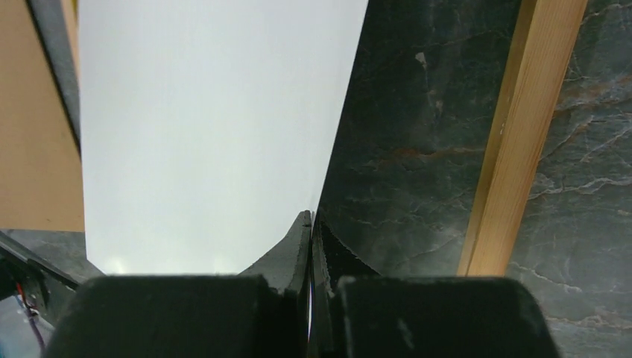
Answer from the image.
camera range to pixel x=353, y=265 ... 3.3 inches
camera range to pixel x=607, y=174 ... 5.4 inches
camera range to pixel x=530, y=103 ... 5.1 inches
camera range to pixel x=468, y=131 ... 6.2 inches
camera range to pixel x=54, y=280 ... 19.2 inches
camera range to pixel x=152, y=177 ... 10.7 inches
pixel x=118, y=198 distance from lens ... 11.8 inches
